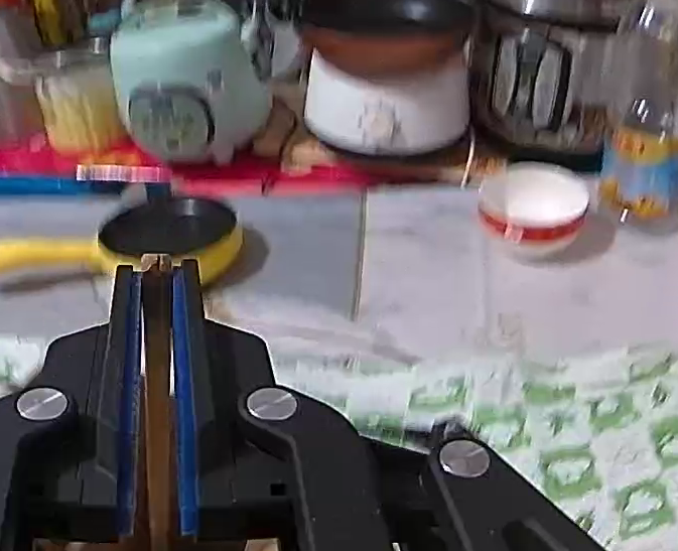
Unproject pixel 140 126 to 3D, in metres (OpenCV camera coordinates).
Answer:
(-0.258, -0.194, 0.762)

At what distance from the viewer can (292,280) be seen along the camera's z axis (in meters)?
0.627

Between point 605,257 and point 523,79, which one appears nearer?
point 605,257

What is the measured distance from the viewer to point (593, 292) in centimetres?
57.1

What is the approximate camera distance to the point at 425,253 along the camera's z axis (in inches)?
25.80

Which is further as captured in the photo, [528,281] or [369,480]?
[528,281]

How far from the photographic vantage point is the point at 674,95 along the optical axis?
23.68 inches

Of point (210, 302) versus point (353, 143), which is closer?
point (210, 302)

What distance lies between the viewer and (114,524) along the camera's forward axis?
71 mm

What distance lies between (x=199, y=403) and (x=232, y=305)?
519mm

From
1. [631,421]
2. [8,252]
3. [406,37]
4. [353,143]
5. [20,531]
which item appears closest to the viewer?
[20,531]

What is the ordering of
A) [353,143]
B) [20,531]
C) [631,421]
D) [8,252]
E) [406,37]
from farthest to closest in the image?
1. [353,143]
2. [406,37]
3. [8,252]
4. [631,421]
5. [20,531]

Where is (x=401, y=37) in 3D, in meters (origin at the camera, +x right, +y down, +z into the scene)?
(0.080, -0.263, 0.670)

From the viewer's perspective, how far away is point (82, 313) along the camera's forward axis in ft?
1.866

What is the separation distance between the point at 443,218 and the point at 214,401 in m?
0.640

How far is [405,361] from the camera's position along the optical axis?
518 millimetres

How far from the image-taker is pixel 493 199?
630mm

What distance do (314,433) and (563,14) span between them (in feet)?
2.414

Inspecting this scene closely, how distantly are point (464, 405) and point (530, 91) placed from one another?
436mm

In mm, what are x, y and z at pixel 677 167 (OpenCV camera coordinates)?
(371, -86, 591)

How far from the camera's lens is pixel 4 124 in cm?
88.1

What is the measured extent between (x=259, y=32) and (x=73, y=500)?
77.0cm

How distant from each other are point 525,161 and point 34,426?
777mm
